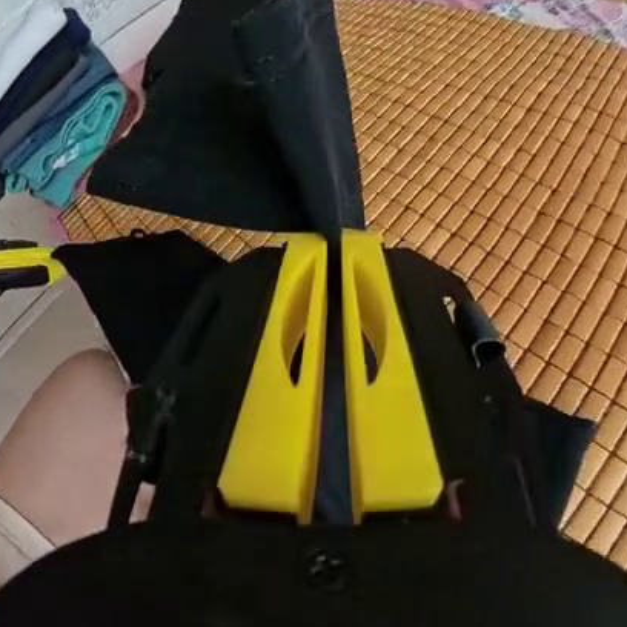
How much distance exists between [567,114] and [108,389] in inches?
30.51

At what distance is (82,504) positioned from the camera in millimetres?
458

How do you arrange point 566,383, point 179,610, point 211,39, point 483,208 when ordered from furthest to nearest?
point 211,39, point 483,208, point 566,383, point 179,610

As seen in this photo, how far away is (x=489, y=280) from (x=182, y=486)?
18.36 inches

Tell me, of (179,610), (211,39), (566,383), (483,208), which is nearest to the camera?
(179,610)

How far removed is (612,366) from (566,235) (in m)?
0.167

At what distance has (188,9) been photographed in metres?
0.734

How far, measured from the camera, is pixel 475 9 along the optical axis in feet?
2.313

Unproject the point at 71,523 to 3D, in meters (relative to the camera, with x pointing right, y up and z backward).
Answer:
(-0.278, -0.253, -0.438)

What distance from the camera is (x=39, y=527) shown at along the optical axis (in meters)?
0.414

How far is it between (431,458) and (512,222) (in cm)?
49.7

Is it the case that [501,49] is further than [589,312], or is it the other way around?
[501,49]

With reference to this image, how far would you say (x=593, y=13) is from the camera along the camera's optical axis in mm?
597

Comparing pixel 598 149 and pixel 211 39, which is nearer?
pixel 598 149

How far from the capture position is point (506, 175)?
0.519 metres

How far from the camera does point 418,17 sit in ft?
2.452

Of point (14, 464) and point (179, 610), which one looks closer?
point (179, 610)

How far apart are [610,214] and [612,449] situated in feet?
0.921

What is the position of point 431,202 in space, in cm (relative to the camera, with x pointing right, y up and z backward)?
(15.5, 14.4, -54.2)

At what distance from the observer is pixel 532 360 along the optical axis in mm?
415

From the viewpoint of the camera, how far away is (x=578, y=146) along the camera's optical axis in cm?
49.7

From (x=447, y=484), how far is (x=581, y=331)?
430 millimetres

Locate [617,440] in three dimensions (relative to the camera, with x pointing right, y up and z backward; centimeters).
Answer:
(28.6, -13.3, -35.0)
